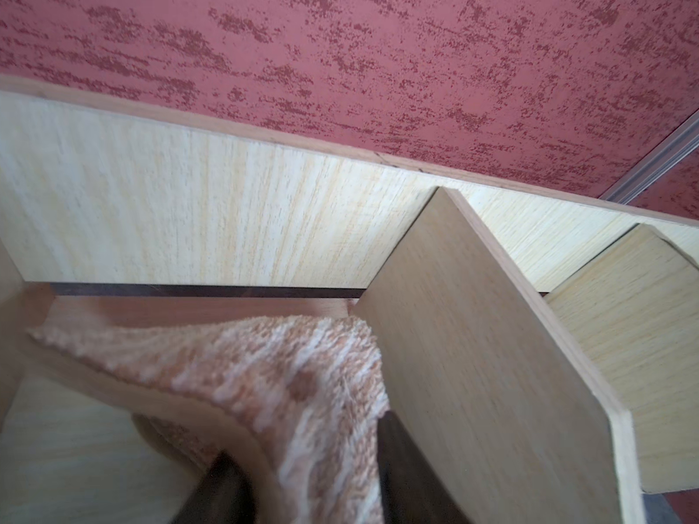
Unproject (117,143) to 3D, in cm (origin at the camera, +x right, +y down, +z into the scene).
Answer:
(-7.8, -3.7, 9.1)

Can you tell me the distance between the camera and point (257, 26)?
0.900 ft

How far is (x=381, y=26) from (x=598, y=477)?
1.193 ft

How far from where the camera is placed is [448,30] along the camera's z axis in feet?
1.098

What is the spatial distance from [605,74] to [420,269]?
0.501m

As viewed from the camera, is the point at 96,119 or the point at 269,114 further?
the point at 269,114

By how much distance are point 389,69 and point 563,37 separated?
0.224m

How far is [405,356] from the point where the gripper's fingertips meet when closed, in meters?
0.078

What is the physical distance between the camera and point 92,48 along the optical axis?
24.3cm

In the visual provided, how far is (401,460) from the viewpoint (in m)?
0.074

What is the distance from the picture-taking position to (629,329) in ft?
0.783

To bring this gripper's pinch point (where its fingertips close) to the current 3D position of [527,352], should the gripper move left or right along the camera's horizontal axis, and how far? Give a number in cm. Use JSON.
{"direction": "right", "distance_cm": 7.1}

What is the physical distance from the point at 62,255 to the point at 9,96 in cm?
6.2

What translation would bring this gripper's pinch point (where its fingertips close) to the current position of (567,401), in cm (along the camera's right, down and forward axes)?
(7.7, -0.9, 0.4)

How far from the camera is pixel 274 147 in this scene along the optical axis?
110mm

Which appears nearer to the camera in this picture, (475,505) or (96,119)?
(96,119)

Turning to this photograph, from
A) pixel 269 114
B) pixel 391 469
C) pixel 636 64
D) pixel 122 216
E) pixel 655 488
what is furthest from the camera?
pixel 636 64

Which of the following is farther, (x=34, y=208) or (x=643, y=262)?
(x=643, y=262)

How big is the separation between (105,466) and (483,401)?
6.40 inches

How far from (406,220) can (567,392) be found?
9.4cm

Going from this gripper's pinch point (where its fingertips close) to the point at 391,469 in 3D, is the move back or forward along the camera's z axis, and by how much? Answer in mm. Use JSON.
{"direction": "back", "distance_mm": 19}

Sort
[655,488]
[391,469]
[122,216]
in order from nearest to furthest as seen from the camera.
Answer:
[391,469] < [122,216] < [655,488]

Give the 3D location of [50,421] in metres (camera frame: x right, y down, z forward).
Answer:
(-0.134, 0.067, 0.118)

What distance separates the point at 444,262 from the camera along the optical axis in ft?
0.474

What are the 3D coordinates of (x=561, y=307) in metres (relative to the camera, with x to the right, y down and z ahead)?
(0.183, 0.037, 0.279)

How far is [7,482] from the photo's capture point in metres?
0.103

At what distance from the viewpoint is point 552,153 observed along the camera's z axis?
54.5 cm
